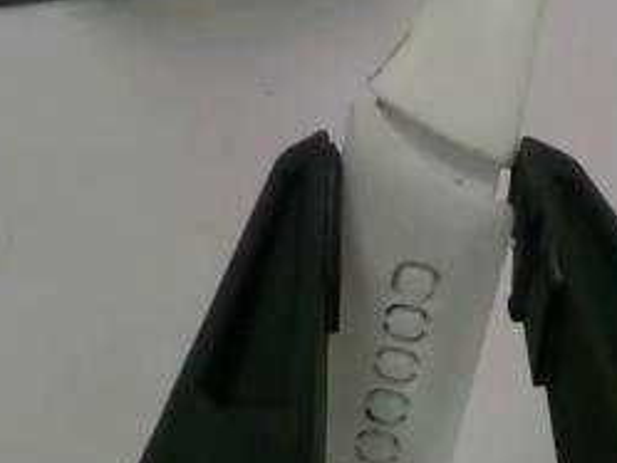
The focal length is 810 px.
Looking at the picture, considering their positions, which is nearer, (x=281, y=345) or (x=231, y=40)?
(x=281, y=345)

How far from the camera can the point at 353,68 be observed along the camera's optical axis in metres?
0.352

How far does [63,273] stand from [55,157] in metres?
0.052

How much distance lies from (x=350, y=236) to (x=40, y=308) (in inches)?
8.23

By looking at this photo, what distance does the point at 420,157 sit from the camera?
107 mm

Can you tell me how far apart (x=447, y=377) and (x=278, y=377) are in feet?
0.150

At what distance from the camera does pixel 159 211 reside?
1.036ft

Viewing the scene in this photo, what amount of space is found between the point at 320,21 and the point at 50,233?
14.9 centimetres

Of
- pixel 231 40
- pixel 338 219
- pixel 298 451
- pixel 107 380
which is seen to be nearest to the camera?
pixel 298 451

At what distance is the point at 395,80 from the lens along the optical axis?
0.107 metres

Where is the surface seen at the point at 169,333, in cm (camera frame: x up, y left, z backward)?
(-3.5, 4.8, -29.3)

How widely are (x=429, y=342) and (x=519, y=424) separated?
0.577 ft

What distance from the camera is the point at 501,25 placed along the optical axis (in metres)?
0.101

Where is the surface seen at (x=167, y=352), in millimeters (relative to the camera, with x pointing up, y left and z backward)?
(-42, 49, -289)

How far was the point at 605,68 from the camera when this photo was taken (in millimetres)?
357

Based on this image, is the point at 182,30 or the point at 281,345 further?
the point at 182,30

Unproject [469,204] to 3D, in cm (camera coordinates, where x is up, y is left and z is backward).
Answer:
(0.4, -2.2, -10.9)

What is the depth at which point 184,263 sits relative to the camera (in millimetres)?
306

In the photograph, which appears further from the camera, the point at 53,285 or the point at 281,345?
the point at 53,285

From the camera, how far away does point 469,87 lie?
10.3 cm

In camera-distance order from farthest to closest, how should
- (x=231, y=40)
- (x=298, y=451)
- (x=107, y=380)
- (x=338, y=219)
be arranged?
(x=231, y=40)
(x=107, y=380)
(x=338, y=219)
(x=298, y=451)

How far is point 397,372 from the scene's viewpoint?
12.2 cm
